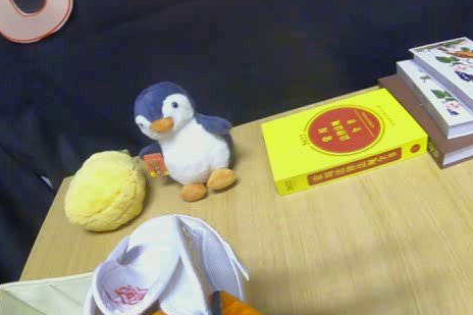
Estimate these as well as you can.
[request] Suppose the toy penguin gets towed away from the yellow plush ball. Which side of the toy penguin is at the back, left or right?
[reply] Left.
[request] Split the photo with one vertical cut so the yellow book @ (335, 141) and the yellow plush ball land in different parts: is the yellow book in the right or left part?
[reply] Right.
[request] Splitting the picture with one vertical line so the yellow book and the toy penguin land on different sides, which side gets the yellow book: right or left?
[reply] Right.
